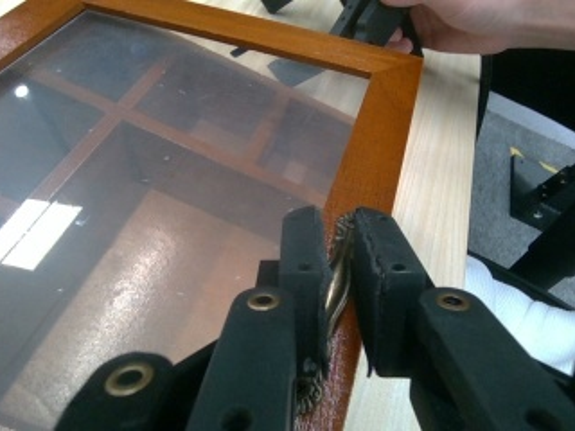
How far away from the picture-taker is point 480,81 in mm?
402

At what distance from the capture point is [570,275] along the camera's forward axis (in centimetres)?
47.0

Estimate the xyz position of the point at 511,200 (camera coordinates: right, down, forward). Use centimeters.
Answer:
(80.4, -5.5, 137.1)

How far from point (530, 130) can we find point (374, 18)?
1725 mm

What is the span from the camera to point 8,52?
18.9 centimetres

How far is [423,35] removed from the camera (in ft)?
1.086

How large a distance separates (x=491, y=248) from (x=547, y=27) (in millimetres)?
1087

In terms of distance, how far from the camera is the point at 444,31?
317mm

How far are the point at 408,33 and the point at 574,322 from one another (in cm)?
28.6

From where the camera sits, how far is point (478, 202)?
133.0 centimetres

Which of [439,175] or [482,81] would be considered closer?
[439,175]

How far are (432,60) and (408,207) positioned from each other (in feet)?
0.660

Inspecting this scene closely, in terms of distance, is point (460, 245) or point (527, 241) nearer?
point (460, 245)

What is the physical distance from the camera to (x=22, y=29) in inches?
7.83

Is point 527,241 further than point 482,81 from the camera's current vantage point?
Yes

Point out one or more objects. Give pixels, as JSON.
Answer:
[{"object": "small brass latch", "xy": [335, 273]}]

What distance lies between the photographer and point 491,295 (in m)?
0.321

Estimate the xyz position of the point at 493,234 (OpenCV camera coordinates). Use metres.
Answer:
(0.682, 0.063, 1.267)
